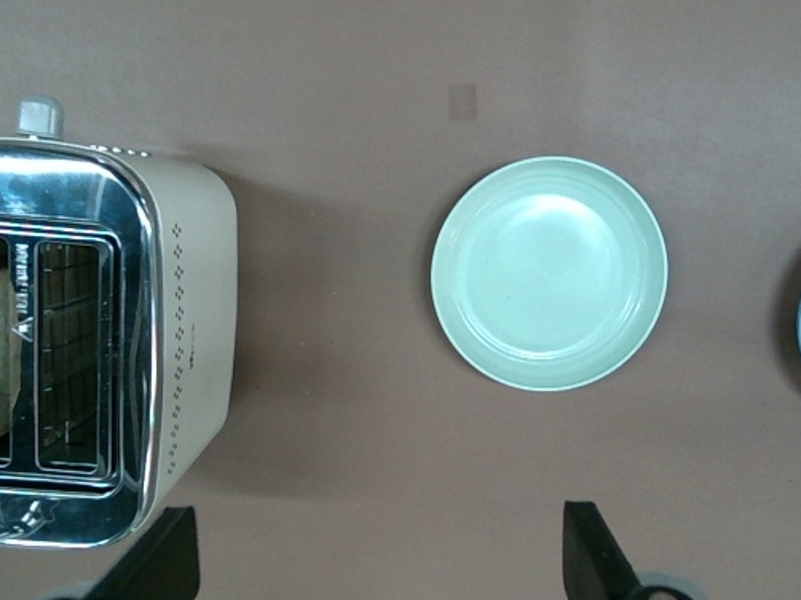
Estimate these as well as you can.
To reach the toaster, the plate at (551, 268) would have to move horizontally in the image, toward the left.
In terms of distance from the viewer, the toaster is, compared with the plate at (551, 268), closer.
